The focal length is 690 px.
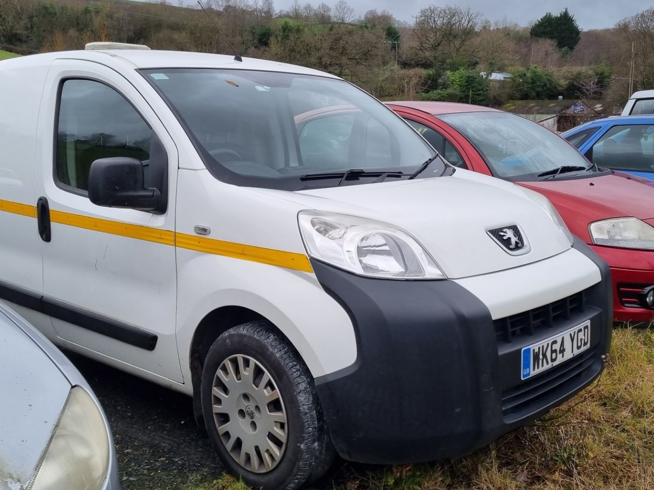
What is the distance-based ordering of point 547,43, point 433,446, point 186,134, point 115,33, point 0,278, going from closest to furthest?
1. point 433,446
2. point 186,134
3. point 0,278
4. point 115,33
5. point 547,43

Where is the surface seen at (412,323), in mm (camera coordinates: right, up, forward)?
(286, -260, 2311)

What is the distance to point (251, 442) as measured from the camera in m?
2.74

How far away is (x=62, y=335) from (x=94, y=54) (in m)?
1.43

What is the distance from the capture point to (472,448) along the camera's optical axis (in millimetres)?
2446

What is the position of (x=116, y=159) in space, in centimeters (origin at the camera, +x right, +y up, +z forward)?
(-85, 35, 281)

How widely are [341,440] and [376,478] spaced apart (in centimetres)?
46

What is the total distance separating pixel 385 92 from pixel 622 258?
2830 centimetres

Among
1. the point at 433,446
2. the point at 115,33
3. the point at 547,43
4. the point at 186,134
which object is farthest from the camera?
the point at 547,43

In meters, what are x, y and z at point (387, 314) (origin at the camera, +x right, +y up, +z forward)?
(0.20, -0.23, 2.31)

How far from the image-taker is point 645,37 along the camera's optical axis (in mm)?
24831

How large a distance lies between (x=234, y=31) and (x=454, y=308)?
28.5 m

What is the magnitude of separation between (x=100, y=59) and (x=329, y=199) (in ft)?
4.89

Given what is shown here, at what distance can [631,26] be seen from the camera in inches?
1034

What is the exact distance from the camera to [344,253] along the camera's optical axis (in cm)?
245

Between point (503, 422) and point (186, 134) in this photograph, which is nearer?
point (503, 422)

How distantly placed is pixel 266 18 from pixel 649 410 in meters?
30.6

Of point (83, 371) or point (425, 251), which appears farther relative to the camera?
point (83, 371)

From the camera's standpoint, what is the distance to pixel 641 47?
81.6ft

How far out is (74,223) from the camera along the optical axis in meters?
3.34

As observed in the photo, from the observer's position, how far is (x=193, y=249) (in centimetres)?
283

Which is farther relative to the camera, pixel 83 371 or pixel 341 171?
pixel 83 371

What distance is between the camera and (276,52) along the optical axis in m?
29.2
